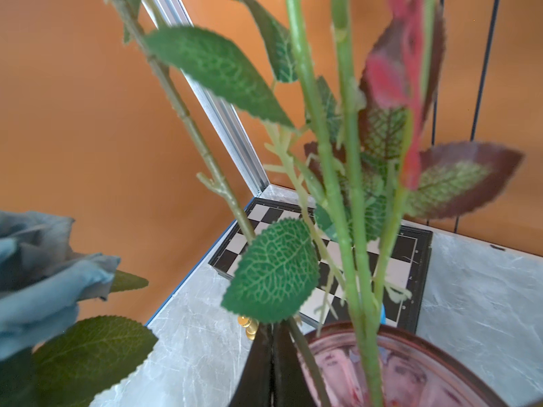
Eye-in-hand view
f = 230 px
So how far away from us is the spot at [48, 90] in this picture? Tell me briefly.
Along the camera's viewing axis, the spot at [48, 90] is 12.3 in out.

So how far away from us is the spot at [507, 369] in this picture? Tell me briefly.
Along the camera's viewing axis, the spot at [507, 369] is 8.7 in out.

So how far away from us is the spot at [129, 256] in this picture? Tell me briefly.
Along the camera's viewing axis, the spot at [129, 256] is 16.8 in out.

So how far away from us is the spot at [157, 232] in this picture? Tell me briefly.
Along the camera's viewing axis, the spot at [157, 232] is 18.1 in out.

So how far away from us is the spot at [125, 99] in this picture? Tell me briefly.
Along the camera's viewing axis, the spot at [125, 99] is 14.9 in out.

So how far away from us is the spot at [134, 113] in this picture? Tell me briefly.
Along the camera's viewing axis, the spot at [134, 113] is 15.4 in out.

